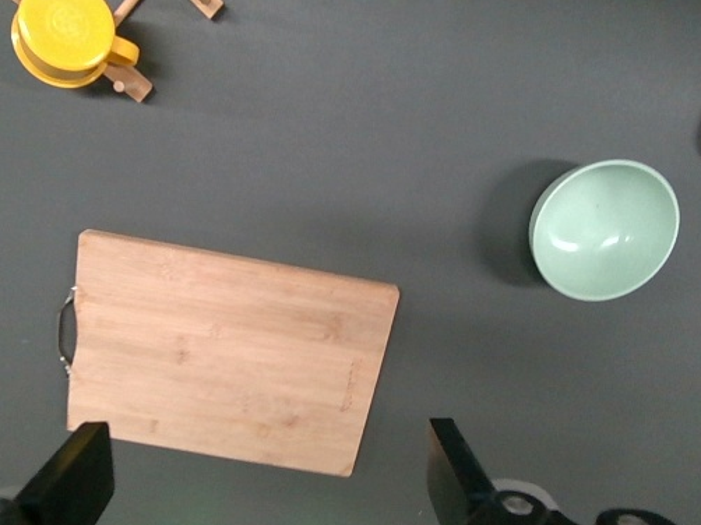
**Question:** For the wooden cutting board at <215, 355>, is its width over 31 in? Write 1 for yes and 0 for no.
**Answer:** 0

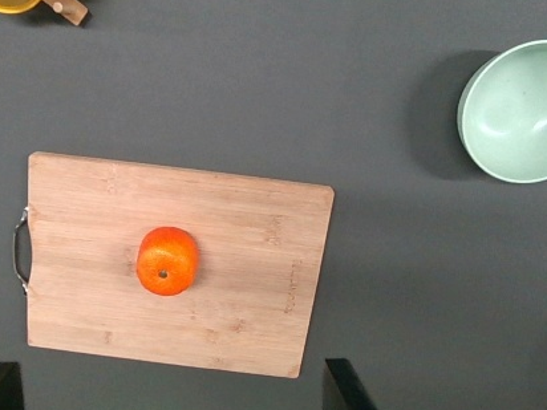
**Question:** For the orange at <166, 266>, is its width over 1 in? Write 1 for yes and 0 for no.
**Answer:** 1

